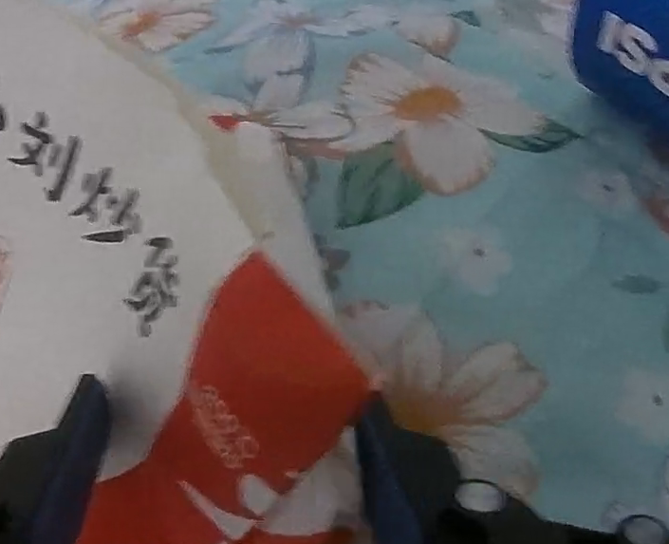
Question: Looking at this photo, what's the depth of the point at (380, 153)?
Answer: 6.6 inches

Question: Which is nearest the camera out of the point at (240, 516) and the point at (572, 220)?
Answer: the point at (240, 516)

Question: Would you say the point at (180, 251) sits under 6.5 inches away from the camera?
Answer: yes

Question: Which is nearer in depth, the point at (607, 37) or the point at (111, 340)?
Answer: the point at (111, 340)

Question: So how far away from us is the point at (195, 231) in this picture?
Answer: 4.2 inches

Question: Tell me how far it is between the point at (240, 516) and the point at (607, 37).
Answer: 6.0 inches

